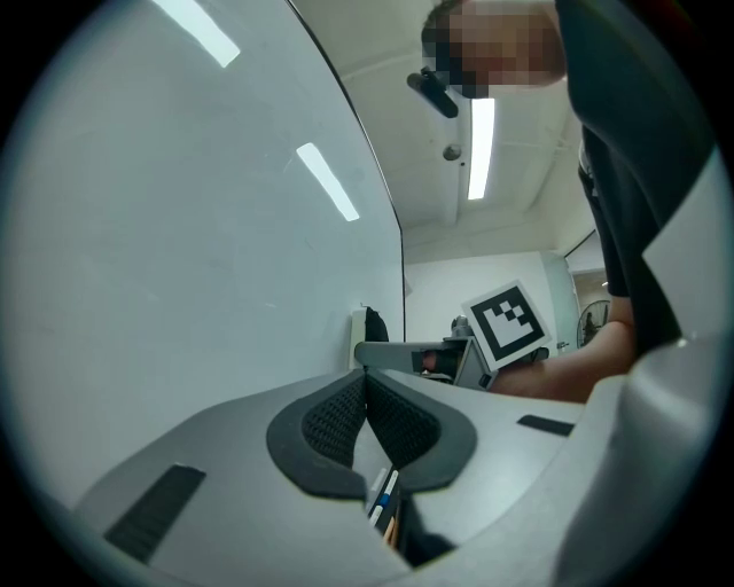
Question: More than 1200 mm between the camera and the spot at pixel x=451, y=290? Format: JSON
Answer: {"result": true}

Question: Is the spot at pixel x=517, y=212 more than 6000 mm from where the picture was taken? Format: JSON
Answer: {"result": false}

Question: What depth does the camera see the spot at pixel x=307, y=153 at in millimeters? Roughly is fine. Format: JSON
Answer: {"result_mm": 160}

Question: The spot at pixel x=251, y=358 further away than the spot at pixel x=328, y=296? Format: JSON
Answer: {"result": false}

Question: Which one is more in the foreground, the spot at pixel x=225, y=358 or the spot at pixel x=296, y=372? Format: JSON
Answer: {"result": "spot at pixel x=225, y=358"}

